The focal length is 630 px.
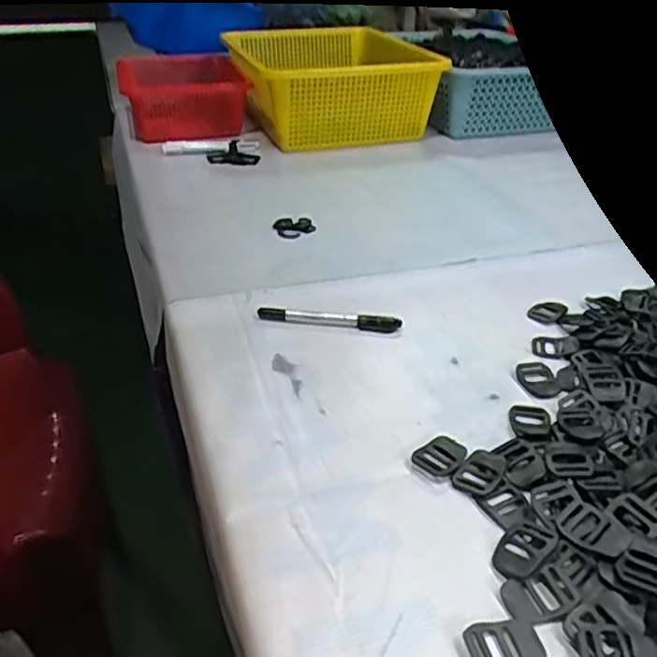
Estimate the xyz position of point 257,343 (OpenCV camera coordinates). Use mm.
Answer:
(-62, 14, 552)

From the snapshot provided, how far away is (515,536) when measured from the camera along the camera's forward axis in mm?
375

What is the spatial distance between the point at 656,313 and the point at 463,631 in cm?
38.7

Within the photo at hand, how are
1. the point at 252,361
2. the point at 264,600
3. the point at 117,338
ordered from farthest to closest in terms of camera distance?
the point at 117,338 > the point at 252,361 > the point at 264,600

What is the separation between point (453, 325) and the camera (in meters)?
0.59

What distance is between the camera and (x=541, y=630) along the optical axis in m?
0.33

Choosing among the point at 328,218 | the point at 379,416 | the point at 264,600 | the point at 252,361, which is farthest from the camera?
the point at 328,218

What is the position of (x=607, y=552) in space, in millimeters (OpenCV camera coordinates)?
(159, 127, 356)

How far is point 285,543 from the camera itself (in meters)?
0.38

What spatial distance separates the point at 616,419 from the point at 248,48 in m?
1.19

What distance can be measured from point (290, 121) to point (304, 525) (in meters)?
0.81

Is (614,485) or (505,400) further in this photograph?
(505,400)

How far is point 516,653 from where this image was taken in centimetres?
31.8

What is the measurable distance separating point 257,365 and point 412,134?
73.5 centimetres

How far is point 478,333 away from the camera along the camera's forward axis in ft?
1.90

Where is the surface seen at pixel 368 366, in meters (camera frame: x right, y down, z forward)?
(0.034, 0.032, 0.534)

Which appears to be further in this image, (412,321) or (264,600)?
(412,321)

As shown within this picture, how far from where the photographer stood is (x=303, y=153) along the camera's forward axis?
42.37 inches

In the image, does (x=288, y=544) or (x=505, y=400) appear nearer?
(x=288, y=544)

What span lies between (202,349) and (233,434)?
0.11 m

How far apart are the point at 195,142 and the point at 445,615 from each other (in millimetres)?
936

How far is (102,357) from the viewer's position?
44.45 inches

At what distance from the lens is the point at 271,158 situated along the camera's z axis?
1053 mm
